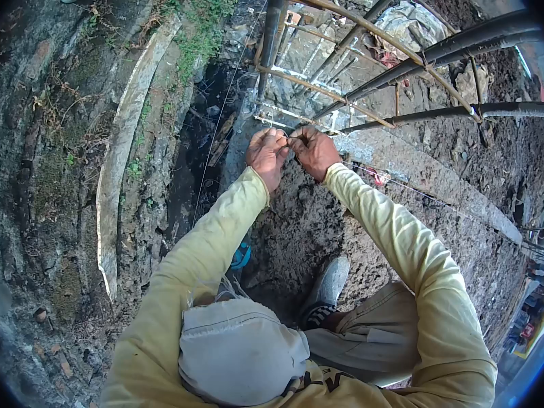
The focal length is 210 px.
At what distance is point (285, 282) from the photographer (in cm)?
56.4

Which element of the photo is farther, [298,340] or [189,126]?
[189,126]

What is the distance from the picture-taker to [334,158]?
0.362 metres

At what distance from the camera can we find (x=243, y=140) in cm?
51.5

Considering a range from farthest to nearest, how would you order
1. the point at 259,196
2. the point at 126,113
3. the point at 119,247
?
the point at 119,247 > the point at 126,113 > the point at 259,196

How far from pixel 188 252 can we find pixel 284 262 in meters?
0.340

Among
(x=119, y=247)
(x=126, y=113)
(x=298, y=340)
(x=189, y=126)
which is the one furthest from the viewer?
(x=189, y=126)

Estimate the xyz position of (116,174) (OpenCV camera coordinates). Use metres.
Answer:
(-0.517, -0.095, 0.552)

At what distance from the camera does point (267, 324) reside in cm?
18.7

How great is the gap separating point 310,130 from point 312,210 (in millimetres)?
242

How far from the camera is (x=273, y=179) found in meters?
0.394

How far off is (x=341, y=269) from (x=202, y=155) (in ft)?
2.910

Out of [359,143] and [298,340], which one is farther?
[359,143]

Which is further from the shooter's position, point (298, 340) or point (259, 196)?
point (259, 196)

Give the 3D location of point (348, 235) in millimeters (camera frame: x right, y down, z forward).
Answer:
(223, 91, 576)

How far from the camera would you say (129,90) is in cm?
47.4

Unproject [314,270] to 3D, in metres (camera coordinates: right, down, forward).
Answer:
(0.125, 0.194, 0.583)

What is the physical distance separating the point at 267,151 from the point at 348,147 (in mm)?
302

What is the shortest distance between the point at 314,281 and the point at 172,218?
33.69 inches

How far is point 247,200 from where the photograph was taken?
35.6cm

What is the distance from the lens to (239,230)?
34.7 cm

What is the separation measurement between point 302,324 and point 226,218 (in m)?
0.414

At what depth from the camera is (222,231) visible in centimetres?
32.2
